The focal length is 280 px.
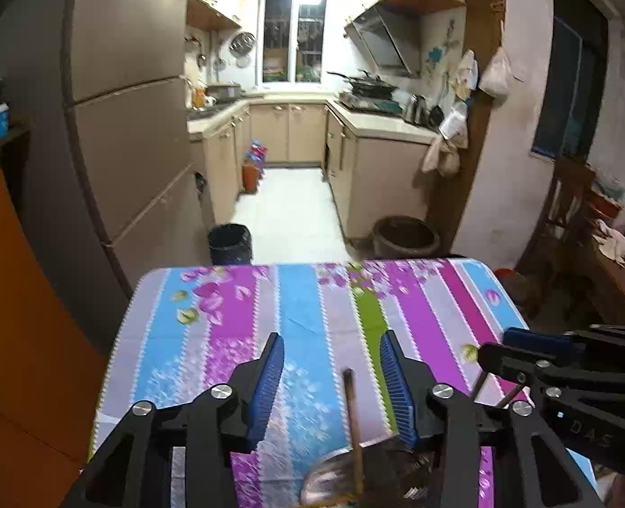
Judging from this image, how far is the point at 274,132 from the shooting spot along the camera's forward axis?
2721mm

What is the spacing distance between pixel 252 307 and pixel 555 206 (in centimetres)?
192.7

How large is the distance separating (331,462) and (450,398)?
0.568 ft

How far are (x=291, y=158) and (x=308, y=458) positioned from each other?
117.26 inches

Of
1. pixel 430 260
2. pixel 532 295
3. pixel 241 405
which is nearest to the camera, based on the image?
pixel 241 405

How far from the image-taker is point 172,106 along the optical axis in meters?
0.765

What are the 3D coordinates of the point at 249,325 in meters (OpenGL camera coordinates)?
(-0.105, -0.117, -0.438)

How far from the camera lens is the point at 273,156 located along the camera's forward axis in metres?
2.905

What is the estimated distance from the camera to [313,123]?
2671 mm

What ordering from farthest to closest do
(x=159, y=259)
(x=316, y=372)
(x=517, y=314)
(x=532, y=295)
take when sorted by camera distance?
(x=532, y=295) > (x=159, y=259) > (x=517, y=314) > (x=316, y=372)

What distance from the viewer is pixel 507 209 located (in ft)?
4.432

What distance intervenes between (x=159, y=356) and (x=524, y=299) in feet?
5.967

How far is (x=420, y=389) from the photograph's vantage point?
73 millimetres

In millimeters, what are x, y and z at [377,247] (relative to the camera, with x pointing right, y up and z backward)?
(355, 35, -1487)

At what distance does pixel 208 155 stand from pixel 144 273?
37.19 inches

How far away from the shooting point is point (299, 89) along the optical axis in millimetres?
2828

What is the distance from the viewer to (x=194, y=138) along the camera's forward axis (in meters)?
1.324

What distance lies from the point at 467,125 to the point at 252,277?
50.33 inches

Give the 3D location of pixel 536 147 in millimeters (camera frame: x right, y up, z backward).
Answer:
(1281, 640, -1132)

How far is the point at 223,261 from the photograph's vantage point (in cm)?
140.9

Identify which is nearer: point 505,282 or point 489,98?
point 489,98

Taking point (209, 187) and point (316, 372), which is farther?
point (209, 187)

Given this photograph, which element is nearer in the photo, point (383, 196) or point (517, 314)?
point (517, 314)
